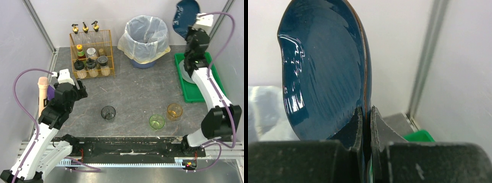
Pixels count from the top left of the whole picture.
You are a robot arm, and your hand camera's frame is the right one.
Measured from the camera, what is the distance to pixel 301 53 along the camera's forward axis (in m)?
0.198

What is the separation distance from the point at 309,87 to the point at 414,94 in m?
0.468

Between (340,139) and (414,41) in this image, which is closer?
(340,139)

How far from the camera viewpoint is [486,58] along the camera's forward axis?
32.9 centimetres

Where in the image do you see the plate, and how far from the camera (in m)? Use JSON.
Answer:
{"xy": [326, 72], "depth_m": 0.180}

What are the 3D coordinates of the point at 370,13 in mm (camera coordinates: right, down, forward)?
(1, -179, 380)

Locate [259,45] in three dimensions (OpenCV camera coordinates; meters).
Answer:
(-0.235, -0.098, 0.346)

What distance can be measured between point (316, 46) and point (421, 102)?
1.603 feet

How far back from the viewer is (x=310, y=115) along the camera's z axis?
19.6 centimetres

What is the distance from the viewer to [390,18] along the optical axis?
40.2 cm

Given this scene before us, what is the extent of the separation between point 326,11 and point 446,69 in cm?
37.3

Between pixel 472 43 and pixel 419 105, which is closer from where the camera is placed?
pixel 472 43

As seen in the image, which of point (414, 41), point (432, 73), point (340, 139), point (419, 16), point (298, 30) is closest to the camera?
point (340, 139)

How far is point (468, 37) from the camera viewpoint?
0.355 metres

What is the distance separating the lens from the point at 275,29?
1.108 feet

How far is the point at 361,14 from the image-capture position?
37.4 centimetres

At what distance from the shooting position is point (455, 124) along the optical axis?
0.455 meters

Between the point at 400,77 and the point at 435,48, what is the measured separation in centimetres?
14.0
